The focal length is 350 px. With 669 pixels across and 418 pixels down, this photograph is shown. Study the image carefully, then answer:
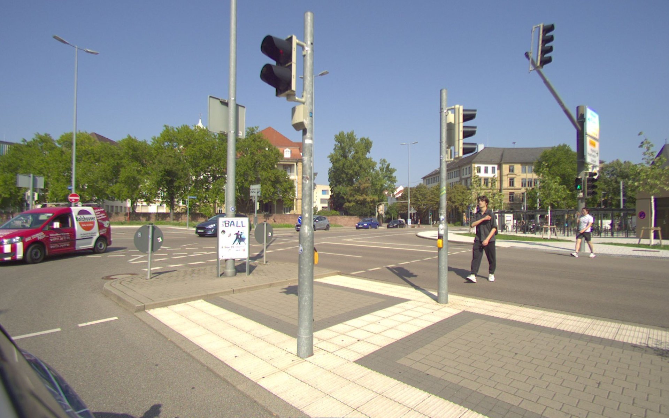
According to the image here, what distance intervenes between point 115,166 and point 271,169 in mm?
28415

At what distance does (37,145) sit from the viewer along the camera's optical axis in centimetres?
7232

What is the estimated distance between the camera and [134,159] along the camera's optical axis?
67.2 m

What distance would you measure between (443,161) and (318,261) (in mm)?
6177

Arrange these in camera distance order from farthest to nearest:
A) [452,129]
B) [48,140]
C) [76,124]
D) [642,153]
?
[48,140], [76,124], [642,153], [452,129]

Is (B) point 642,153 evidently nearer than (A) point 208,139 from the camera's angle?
Yes

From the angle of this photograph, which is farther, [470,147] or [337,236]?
[337,236]

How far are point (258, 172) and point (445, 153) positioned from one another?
205 feet

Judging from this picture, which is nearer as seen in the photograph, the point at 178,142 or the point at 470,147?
the point at 470,147

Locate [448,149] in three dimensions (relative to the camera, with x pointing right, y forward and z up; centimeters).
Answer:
(197, 576, 94)

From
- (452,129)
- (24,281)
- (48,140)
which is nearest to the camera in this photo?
(452,129)

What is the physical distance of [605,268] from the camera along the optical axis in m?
9.39

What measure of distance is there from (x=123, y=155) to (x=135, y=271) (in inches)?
2724

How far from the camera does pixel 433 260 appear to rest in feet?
36.8

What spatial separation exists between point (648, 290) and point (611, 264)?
3666mm

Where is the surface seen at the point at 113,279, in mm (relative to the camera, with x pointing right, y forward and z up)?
(-5019, 8076, -1609)

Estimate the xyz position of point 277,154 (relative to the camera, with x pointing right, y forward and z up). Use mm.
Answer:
(-10148, 68748, 10191)

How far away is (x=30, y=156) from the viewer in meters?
70.1

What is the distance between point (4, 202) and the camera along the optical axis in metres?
78.9

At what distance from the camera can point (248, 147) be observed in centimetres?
6538

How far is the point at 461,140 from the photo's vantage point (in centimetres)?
553

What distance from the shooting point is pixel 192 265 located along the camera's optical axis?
10.2m

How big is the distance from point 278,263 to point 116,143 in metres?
78.1
